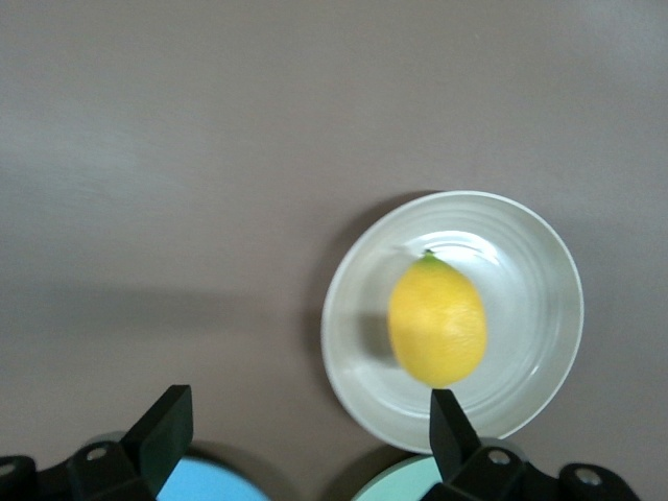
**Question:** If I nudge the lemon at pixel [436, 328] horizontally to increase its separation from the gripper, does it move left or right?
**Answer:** Right.

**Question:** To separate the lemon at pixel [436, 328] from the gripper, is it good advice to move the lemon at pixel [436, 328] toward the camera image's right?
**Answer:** Yes.

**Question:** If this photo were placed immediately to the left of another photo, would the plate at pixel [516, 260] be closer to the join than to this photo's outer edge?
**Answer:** Yes.

